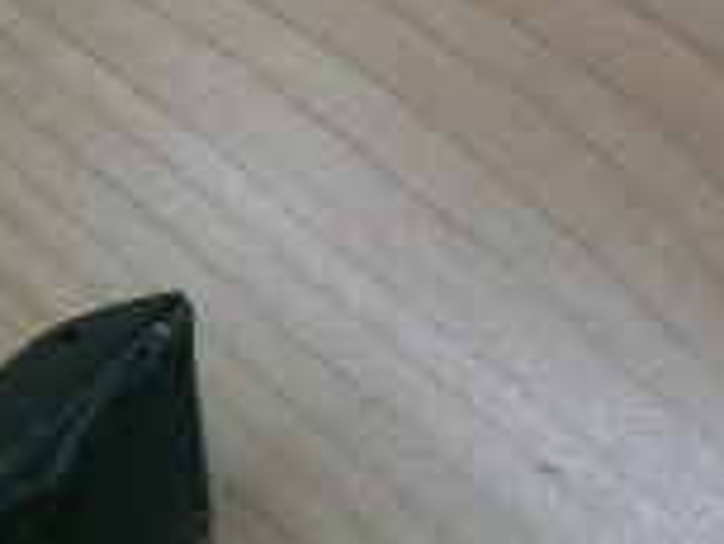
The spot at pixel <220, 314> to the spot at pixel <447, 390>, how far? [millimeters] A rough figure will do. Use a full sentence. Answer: The distance from the spot at pixel <220, 314> to the spot at pixel <447, 390> is 26 millimetres.
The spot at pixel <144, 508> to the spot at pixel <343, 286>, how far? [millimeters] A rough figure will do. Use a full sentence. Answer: The distance from the spot at pixel <144, 508> to the spot at pixel <343, 286> is 39 millimetres.
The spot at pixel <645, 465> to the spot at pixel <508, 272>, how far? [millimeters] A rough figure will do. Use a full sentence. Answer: The distance from the spot at pixel <645, 465> to the spot at pixel <508, 272> is 26 millimetres.
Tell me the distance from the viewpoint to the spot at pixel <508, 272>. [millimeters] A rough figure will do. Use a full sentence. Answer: The z-distance from the camera to the spot at pixel <508, 272> is 111 millimetres.
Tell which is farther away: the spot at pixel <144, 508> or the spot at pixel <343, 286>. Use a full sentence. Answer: Of the two, the spot at pixel <144, 508> and the spot at pixel <343, 286>, the farther is the spot at pixel <343, 286>.
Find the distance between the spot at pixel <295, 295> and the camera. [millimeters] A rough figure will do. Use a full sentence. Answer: The range from the camera to the spot at pixel <295, 295> is 115 millimetres.
